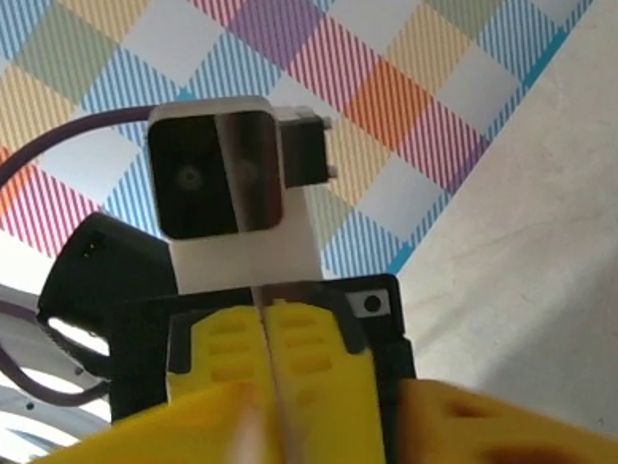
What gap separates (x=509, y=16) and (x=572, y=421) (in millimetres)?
539

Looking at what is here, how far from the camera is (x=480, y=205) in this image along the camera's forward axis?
69.7 centimetres

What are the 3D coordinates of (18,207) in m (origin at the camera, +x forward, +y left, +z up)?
(0.730, 0.339, 0.029)

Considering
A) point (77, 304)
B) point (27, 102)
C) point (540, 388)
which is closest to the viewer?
point (77, 304)

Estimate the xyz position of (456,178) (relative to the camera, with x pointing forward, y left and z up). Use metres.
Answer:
(0.825, -0.197, 0.071)

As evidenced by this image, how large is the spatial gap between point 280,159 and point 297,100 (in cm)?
58.0

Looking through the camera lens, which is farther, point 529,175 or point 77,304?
point 529,175

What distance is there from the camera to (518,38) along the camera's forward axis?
790 millimetres

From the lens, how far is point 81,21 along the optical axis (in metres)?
0.696

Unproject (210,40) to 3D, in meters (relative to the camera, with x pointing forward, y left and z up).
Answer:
(0.725, 0.117, 0.227)

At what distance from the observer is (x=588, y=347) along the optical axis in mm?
458

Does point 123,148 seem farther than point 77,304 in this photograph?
Yes

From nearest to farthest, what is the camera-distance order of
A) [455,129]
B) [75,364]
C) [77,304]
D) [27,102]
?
[77,304]
[75,364]
[27,102]
[455,129]

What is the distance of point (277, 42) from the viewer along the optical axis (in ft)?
2.425

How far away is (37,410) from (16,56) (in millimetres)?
430

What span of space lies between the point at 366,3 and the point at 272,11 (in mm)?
117

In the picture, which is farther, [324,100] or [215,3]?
[324,100]

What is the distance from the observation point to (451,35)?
774 mm

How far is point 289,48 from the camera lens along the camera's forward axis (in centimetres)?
74.4

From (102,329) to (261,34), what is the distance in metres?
0.541

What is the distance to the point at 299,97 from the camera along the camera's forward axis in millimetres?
761

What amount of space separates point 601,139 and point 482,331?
0.702ft

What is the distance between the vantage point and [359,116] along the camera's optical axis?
781 mm
